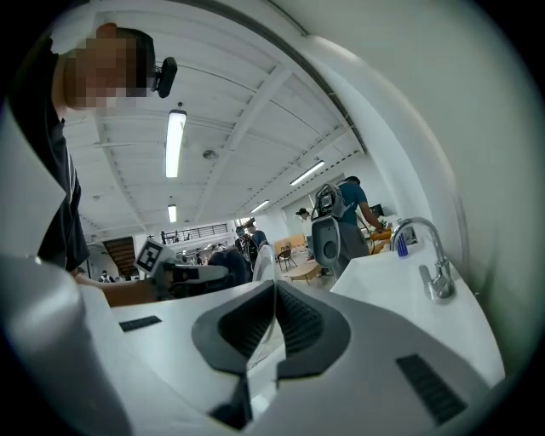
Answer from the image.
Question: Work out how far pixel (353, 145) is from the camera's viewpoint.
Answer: Maybe 3.29 m.

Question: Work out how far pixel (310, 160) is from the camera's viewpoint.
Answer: Maybe 3.16 m.

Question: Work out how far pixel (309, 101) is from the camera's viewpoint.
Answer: Maybe 1.63 m.

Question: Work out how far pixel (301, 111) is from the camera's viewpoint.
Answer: Maybe 1.80 m.

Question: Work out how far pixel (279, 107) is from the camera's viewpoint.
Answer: Maybe 1.64 m.

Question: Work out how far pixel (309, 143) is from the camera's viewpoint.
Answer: Maybe 2.78 m.

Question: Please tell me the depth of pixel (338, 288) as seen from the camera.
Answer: Approximately 0.54 m.

